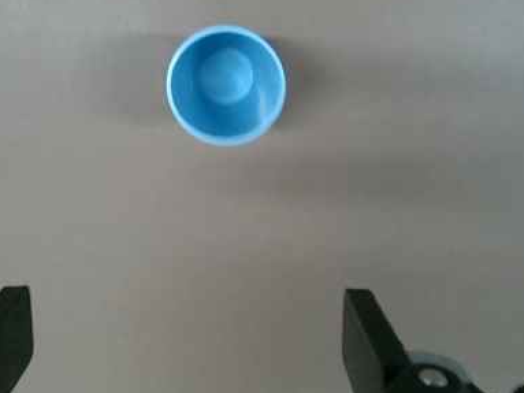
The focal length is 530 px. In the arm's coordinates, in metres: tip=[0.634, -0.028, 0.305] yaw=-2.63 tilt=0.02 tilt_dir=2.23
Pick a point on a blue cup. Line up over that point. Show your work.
Blue cup: pixel (225, 82)
Going straight down, the gripper lands at: (207, 155)
Gap right in the picture ≈ 0.016 m
Gap up in the picture ≈ 0.061 m
Picture right, in the arm's axes = (cos(yaw), sin(yaw)) = (cos(-2.63), sin(-2.63)) = (-0.872, -0.490)
Picture up, in the arm's axes = (-sin(yaw), cos(yaw)) = (0.490, -0.872)
Move = gap right · picture right + gap up · picture up = 0.016 · (-0.872, -0.490) + 0.061 · (0.490, -0.872) = (0.016, -0.061) m
Goal = tip + move = (0.634, -0.028) + (0.016, -0.061) = (0.650, -0.089) m
Length of the move = √(0.016² + (-0.061)²) = 0.063 m
Lined up before the move (within 0.02 m)? 0.063 ≥ 0.02, so no
